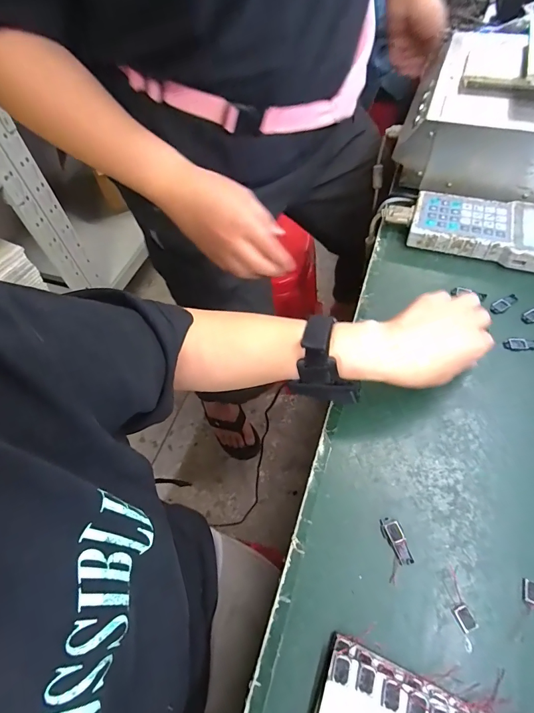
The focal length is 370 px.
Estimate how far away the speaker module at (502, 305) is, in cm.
45.9
